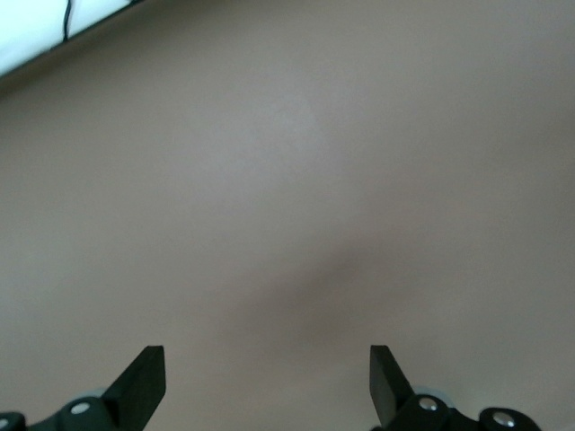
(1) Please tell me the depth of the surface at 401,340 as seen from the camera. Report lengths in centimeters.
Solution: 61.2
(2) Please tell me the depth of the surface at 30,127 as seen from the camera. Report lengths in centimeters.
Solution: 57.2
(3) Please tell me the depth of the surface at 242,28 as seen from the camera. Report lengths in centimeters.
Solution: 56.2
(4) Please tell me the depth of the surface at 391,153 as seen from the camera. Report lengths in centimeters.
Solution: 58.2
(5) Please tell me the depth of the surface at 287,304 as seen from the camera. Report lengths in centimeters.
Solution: 60.6
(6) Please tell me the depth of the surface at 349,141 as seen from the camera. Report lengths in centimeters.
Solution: 58.0
